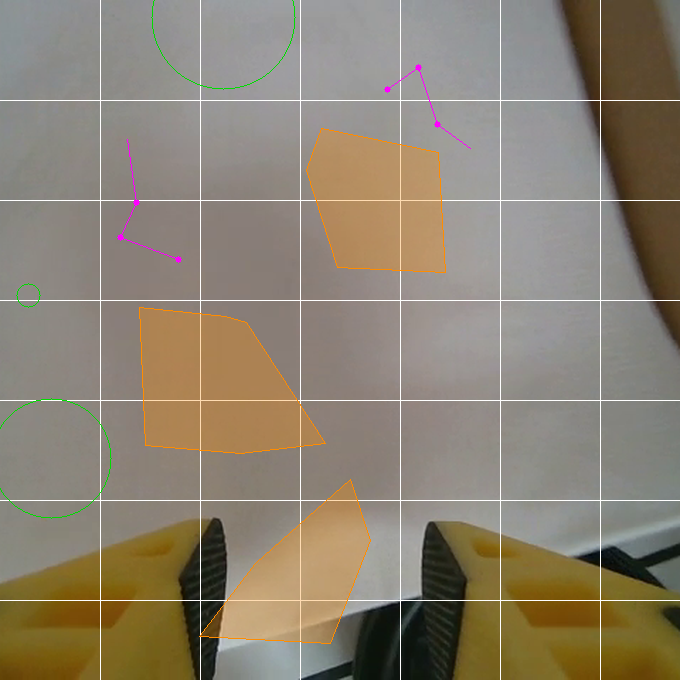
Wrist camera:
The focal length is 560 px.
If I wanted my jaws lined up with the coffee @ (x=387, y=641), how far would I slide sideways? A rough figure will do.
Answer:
Right 2 centimetres.
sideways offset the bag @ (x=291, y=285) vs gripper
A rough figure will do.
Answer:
Left 1 centimetre.
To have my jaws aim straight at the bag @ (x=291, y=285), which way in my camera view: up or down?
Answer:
Up.
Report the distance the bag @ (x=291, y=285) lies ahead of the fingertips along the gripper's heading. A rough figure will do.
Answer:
8 centimetres.
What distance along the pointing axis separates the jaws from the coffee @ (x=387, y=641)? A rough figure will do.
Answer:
3 centimetres.
